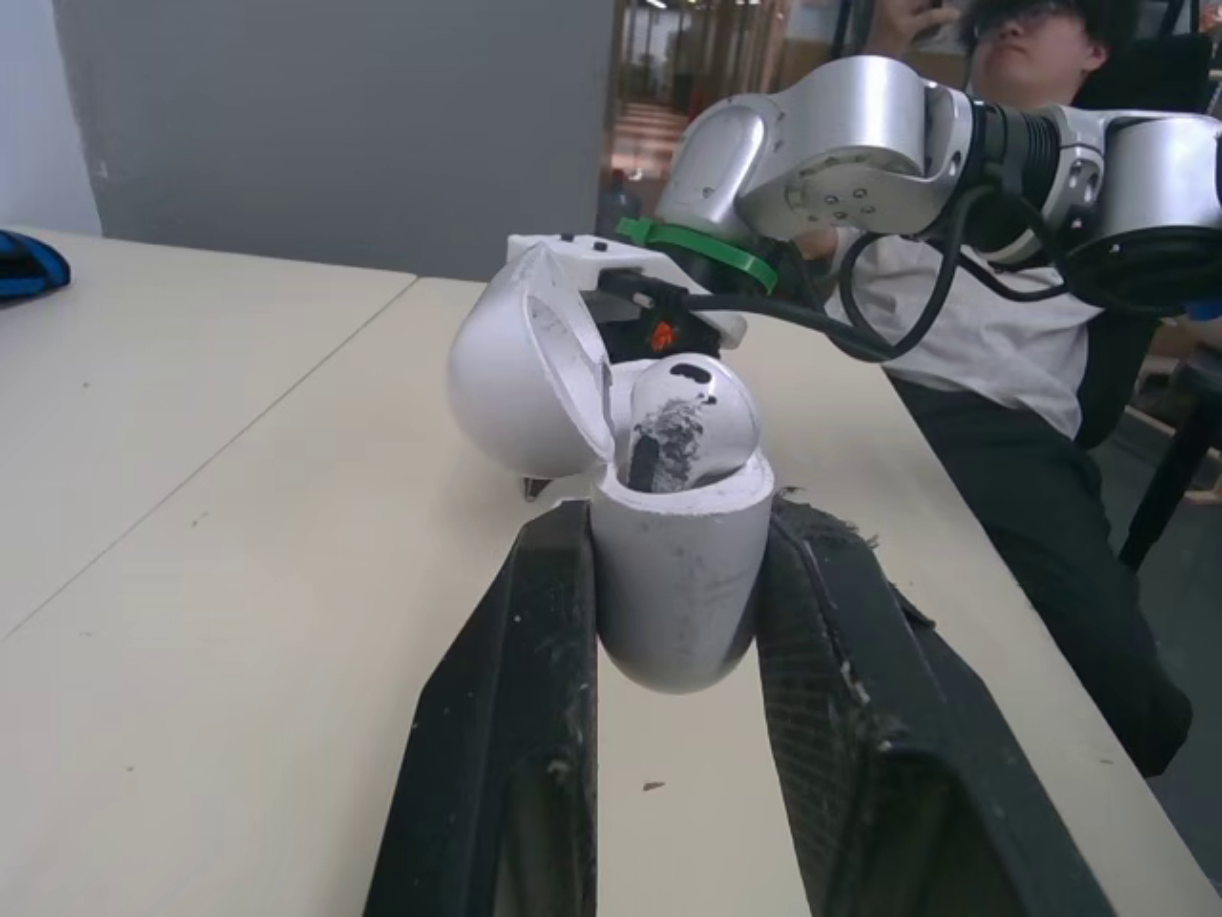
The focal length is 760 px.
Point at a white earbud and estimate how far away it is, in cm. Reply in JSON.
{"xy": [694, 409], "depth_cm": 7.9}
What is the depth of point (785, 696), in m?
0.075
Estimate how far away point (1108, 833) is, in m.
0.224
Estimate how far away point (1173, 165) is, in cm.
29.4
